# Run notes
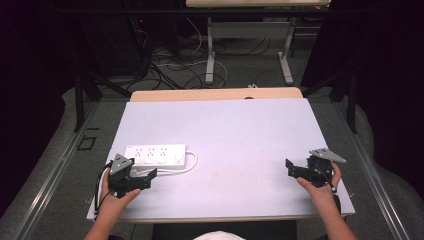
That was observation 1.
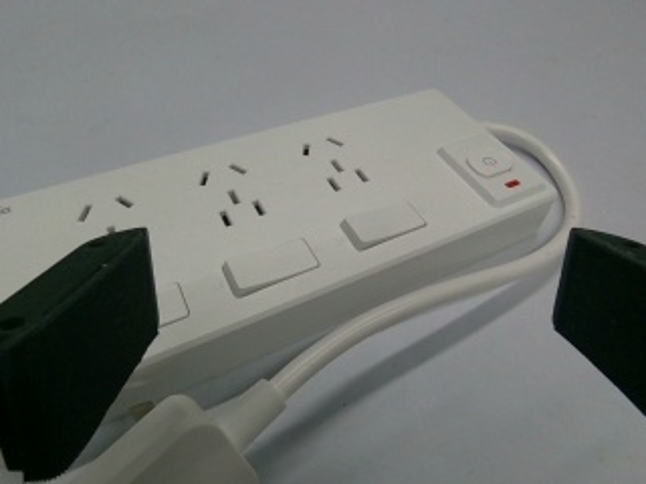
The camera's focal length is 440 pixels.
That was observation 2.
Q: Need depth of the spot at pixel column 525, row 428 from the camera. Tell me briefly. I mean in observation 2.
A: I'd estimate 13.8 centimeters.
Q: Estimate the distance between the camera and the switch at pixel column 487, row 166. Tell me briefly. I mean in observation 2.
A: 17.8 centimeters or so.
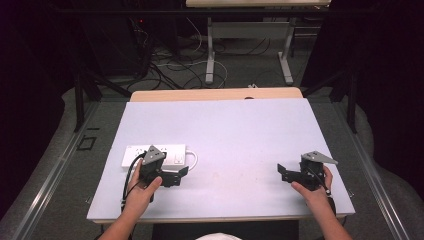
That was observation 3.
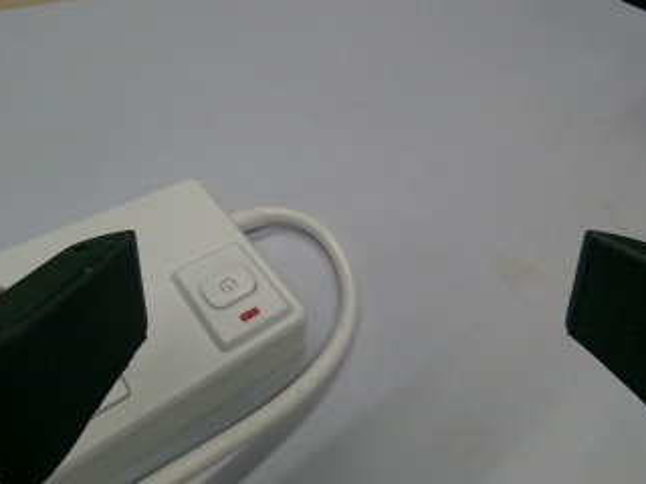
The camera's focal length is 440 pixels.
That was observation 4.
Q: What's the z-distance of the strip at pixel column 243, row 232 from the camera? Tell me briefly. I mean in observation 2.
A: 15.4 centimeters or so.
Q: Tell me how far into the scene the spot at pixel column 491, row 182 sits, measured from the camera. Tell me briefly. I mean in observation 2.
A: 17.2 centimeters, roughly.
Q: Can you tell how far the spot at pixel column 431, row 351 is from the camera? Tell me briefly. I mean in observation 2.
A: About 15.3 centimeters from the camera.
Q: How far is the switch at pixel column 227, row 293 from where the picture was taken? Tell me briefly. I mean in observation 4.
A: Around 15.3 centimeters.
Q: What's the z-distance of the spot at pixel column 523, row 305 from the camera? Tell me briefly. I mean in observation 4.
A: It's 19.4 centimeters away.
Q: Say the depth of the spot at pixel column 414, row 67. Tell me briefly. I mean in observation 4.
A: 31.8 centimeters or so.
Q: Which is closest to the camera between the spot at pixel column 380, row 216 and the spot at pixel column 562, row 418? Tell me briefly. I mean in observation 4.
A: The spot at pixel column 562, row 418 is closer.
